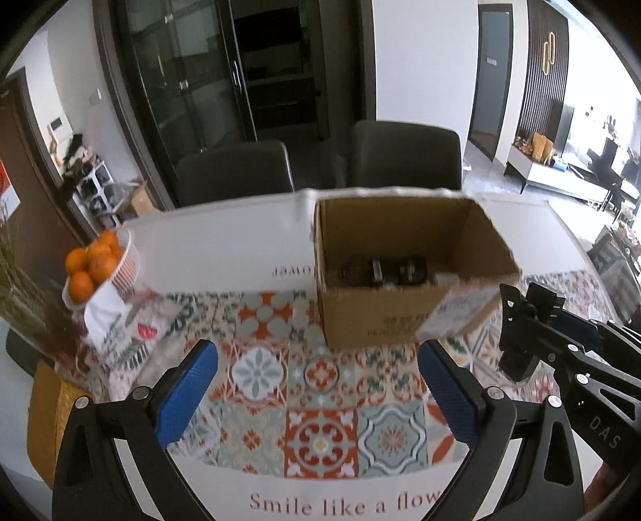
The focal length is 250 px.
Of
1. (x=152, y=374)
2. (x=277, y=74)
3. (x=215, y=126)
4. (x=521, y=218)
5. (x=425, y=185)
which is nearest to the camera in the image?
(x=152, y=374)

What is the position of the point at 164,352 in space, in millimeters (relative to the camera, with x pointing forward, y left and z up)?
(355, 269, -139)

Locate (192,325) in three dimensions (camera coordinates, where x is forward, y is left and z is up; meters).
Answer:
(0.387, 0.220, -0.092)

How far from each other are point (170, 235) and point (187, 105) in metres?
1.177

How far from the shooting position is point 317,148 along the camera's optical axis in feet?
7.912

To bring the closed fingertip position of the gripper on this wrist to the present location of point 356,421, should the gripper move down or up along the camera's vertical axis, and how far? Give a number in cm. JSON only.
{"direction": "down", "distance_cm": 15.8}

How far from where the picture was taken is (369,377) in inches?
12.29

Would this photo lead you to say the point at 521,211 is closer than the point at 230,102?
Yes

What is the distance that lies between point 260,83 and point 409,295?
3.242 metres

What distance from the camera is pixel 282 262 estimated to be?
45.9 cm

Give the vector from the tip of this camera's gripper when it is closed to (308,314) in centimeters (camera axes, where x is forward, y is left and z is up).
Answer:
(25.4, 1.5, -3.1)

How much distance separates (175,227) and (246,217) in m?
0.211

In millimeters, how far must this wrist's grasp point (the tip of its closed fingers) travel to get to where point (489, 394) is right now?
91

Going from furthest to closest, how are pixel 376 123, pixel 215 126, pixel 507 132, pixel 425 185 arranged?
pixel 507 132 > pixel 215 126 > pixel 425 185 > pixel 376 123

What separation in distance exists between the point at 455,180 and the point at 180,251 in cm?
83.3

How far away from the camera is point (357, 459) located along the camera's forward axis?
0.793 feet

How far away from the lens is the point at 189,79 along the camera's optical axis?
0.974m

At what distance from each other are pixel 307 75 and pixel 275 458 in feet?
10.868

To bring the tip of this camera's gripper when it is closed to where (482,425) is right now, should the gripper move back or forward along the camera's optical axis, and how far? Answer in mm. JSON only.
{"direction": "back", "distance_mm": 76}

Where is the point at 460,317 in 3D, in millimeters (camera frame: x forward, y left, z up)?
(270, -179, -56)

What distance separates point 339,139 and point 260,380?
5.133ft

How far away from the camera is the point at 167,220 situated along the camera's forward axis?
1.978ft

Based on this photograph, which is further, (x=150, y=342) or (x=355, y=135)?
(x=355, y=135)

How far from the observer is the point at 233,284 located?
0.437 metres

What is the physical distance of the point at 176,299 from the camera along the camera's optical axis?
425 mm

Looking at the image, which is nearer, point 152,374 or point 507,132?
point 152,374

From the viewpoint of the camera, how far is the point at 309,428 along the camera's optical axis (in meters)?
0.276
